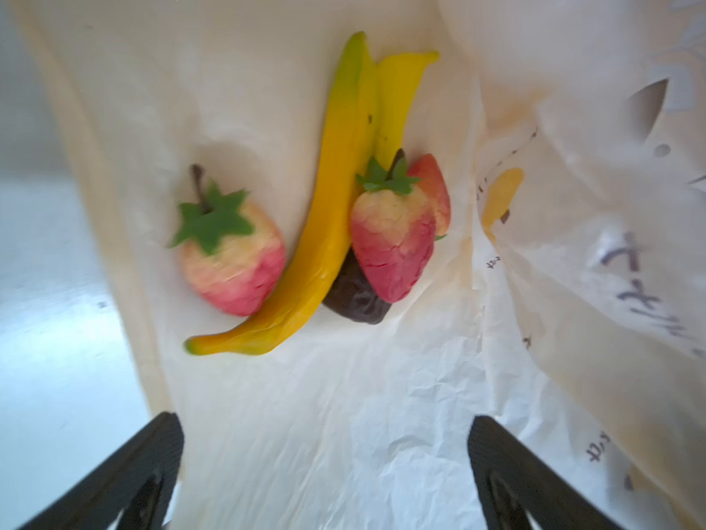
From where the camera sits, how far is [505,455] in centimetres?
8.0

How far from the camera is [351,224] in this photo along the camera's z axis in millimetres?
185

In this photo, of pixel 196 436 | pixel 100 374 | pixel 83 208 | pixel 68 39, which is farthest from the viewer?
pixel 196 436

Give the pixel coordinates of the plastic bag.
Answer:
(362, 413)

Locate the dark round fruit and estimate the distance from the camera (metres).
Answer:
(356, 302), 0.209 metres

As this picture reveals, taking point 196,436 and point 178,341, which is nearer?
point 178,341

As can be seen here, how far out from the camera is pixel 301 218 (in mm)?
204

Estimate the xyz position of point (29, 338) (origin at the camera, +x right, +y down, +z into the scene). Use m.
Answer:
(-0.145, 0.031, 0.119)

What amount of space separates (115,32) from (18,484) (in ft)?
0.685

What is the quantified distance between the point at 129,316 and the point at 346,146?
0.493 ft

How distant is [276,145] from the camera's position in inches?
6.64

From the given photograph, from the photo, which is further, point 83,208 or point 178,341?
point 178,341

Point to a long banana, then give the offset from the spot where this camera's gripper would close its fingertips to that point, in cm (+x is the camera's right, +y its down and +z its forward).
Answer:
(326, 216), offset (-0.9, -7.9, 9.7)

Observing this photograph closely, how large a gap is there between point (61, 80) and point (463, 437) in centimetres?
46.2

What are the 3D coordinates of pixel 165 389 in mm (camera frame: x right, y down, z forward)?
(-120, 74, 177)

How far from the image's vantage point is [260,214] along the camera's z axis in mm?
153

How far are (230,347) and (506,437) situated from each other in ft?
0.481

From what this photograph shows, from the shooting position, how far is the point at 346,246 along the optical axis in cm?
20.2

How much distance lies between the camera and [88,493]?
0.192 ft

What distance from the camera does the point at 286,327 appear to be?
19.5 cm
